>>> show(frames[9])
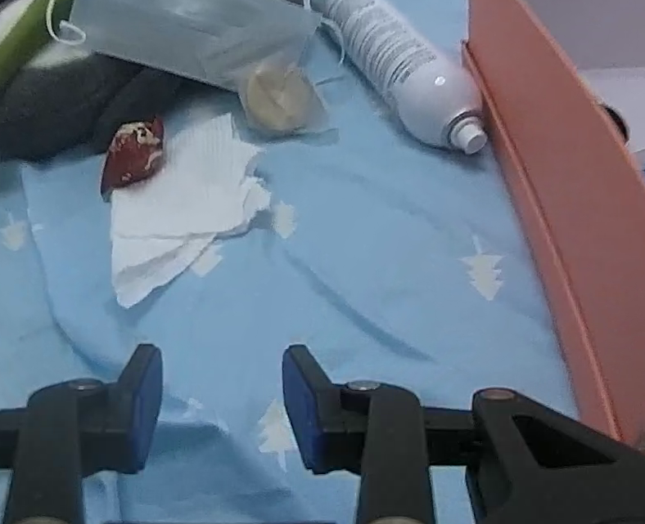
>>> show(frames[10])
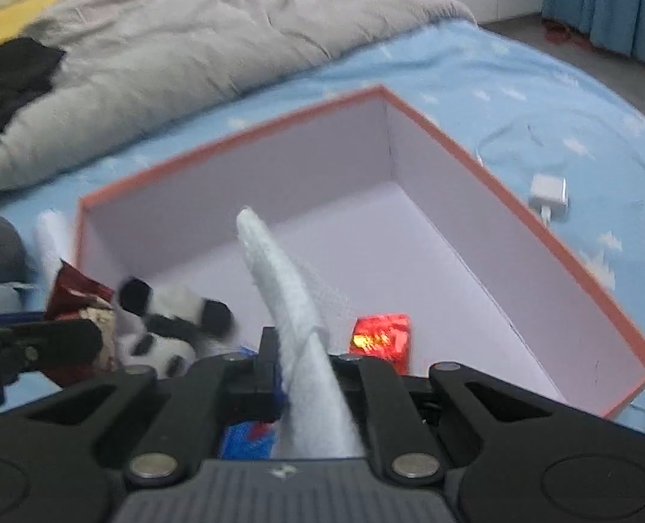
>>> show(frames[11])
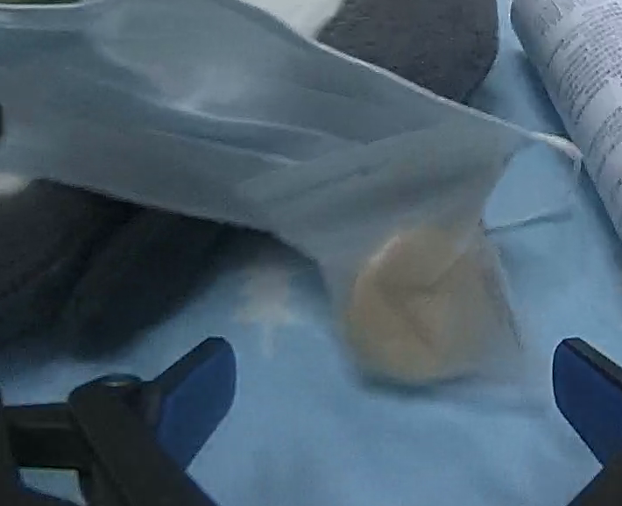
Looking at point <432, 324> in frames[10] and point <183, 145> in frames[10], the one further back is point <183, 145> in frames[10].
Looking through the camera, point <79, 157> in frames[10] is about 23 inches away.
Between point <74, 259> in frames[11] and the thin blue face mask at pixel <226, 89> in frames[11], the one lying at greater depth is point <74, 259> in frames[11].
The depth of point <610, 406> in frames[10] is 7 inches.
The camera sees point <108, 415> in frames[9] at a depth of 4 inches.
